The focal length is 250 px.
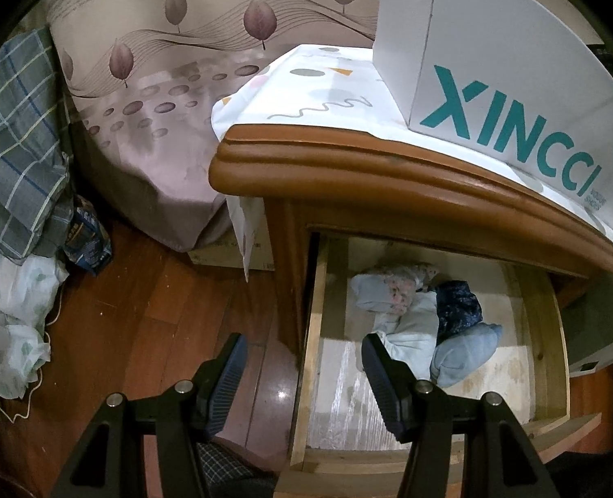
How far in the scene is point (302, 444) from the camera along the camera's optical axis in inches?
6.02

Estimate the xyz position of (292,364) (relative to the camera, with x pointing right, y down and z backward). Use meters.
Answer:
(-0.030, 0.247, -0.495)

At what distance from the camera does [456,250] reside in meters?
0.183

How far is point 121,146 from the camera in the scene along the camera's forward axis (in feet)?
1.313

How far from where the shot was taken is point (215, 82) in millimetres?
373

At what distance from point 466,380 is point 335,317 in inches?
7.61

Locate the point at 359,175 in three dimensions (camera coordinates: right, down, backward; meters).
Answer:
(0.025, -0.034, -0.111)

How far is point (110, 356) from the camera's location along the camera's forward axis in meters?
0.468

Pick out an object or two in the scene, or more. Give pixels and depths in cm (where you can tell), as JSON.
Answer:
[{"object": "wooden nightstand", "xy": [389, 193], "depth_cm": 11.1}, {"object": "open drawer", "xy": [546, 339]}, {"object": "wood floor", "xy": [137, 315], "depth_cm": 54.2}, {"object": "white box", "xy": [491, 71]}]

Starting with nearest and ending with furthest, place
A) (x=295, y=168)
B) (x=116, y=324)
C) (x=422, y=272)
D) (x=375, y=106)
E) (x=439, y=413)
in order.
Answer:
(x=439, y=413) → (x=295, y=168) → (x=375, y=106) → (x=422, y=272) → (x=116, y=324)

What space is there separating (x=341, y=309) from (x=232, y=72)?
0.450 metres

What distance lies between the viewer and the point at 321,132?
0.112 meters

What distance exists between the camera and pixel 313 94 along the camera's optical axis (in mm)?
145

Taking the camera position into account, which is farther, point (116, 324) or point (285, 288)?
point (116, 324)

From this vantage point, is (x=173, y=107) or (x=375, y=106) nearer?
(x=375, y=106)

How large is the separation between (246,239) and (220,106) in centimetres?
26.8

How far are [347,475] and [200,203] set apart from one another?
0.465 metres

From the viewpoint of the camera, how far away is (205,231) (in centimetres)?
47.1
